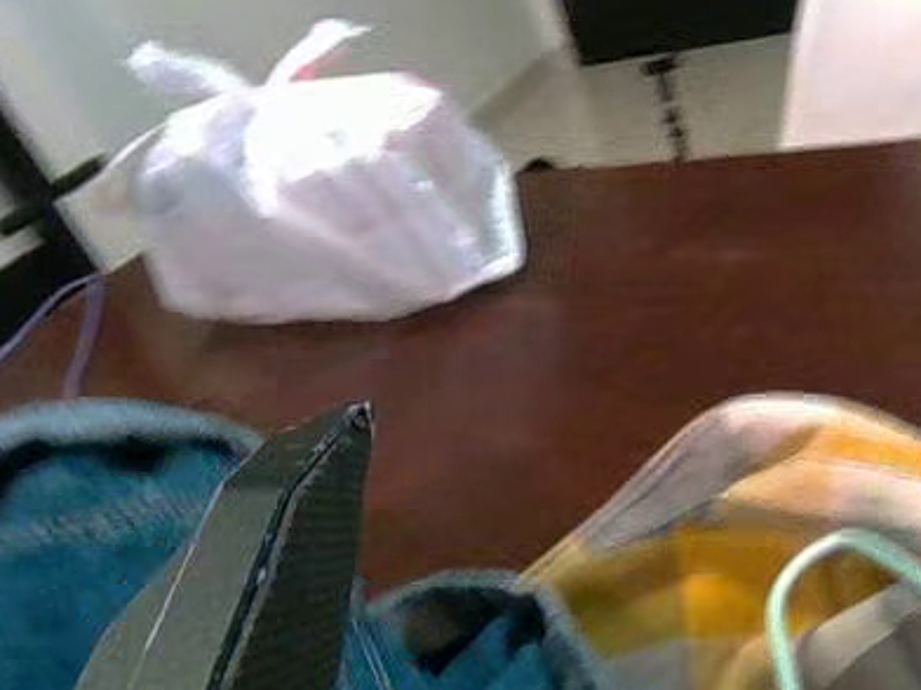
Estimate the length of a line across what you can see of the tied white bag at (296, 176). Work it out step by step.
Physical size ≈ 22.3 cm
Edges: (119, 200), (497, 151)
Size in the image = √((497 − 119)² + (200 − 151)²) = 381 px
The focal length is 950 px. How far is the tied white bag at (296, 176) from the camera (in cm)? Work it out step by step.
Depth = focal length × physical size / size in the image = 950 × 22.3 / 381 = 55.6 cm
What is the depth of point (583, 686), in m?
0.23
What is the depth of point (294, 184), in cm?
51.1
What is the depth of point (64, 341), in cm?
71.6
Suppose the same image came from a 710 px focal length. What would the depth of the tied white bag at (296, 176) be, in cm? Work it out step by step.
Depth = focal length × physical size / size in the image = 710 × 22.3 / 381 = 41.6 cm
